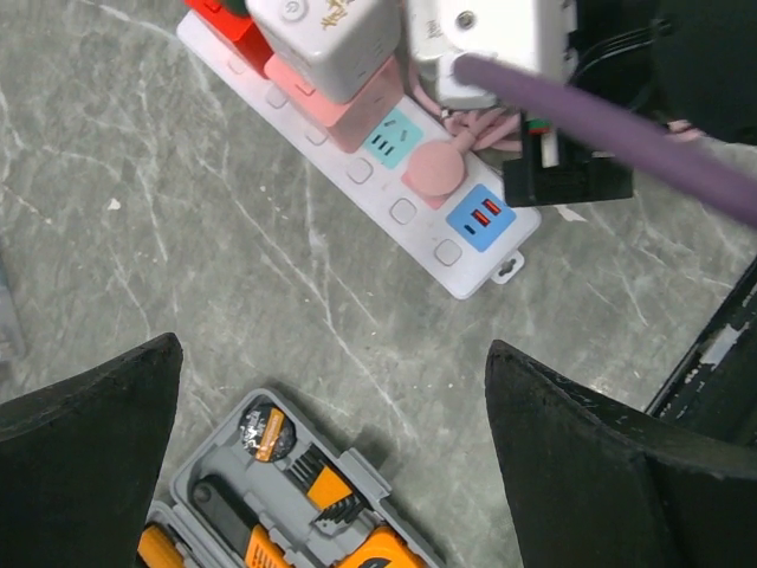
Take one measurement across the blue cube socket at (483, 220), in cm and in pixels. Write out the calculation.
Actual span ≈ 3.4 cm
Endpoints: (463, 200), (499, 236)
Apparent span = √((499 - 463)² + (236 - 200)²) = 51 px
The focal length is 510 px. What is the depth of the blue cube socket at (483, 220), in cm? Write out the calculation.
Depth = focal length × actual span / apparent span = 510 × 3.4 / 51 = 34.0 cm
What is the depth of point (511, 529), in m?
0.367
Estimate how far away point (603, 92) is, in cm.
21.2
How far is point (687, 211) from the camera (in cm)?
34.0
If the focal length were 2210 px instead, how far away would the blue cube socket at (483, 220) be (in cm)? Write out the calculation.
Depth = focal length × actual span / apparent span = 2210 × 3.4 / 51 = 147.3 cm
